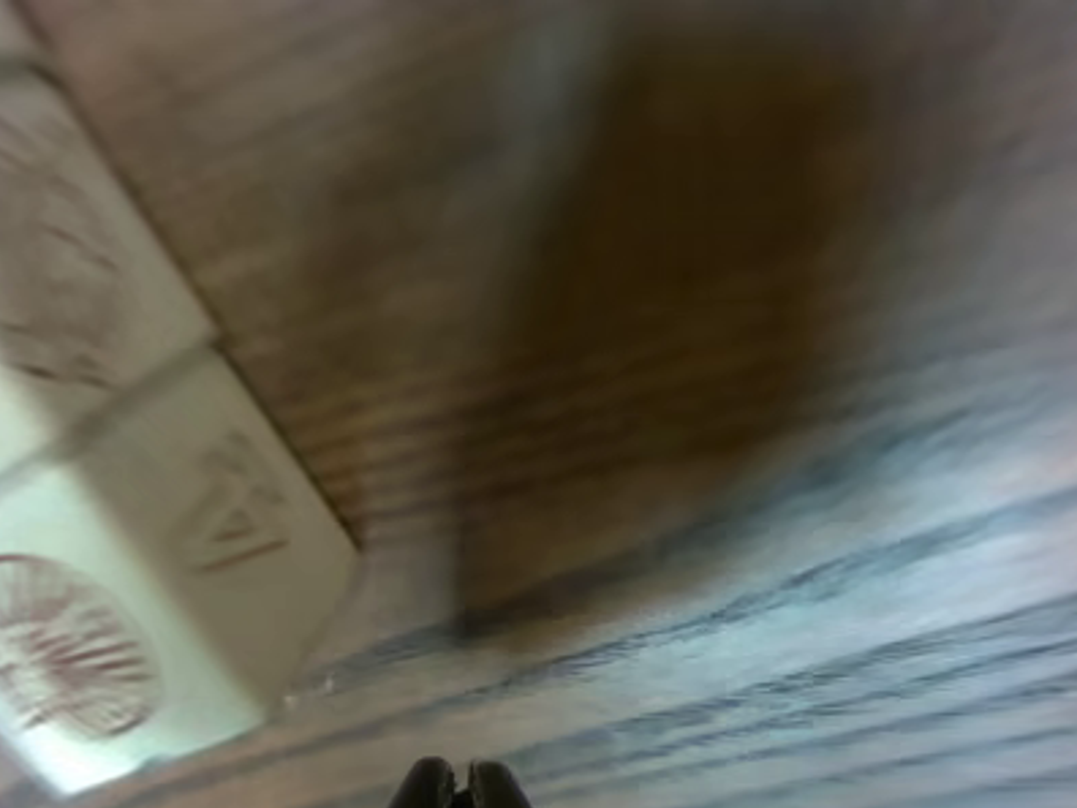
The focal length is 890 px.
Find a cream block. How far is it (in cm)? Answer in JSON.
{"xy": [118, 599], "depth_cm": 7.5}
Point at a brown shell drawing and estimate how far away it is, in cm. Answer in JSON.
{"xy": [50, 643], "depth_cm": 7.9}
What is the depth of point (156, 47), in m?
0.08
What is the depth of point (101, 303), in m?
0.08
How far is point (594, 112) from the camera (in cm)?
7.7
